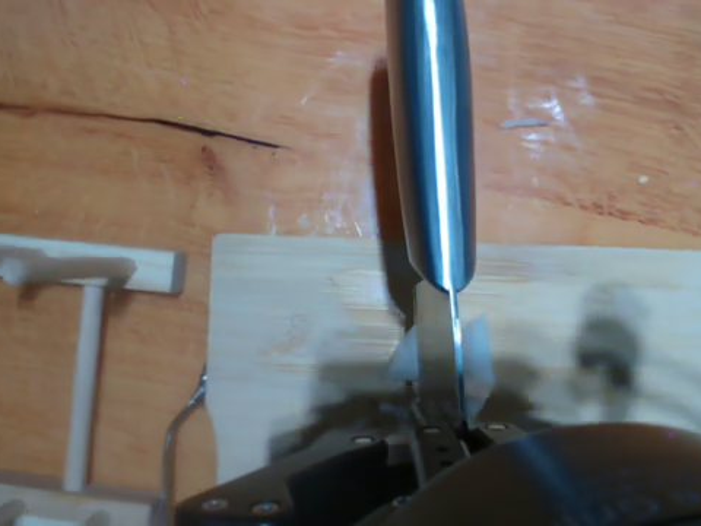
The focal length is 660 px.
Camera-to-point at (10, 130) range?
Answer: About 32.4 cm
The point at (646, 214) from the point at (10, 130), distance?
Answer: About 30.9 cm
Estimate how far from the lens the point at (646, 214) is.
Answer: About 31.3 cm
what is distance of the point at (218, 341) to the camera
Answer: About 30.1 cm
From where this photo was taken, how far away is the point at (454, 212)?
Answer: About 17.7 cm
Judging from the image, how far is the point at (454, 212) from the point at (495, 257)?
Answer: About 12.8 cm
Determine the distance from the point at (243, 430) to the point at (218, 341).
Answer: About 4.2 cm
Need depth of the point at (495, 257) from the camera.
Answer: About 29.9 cm
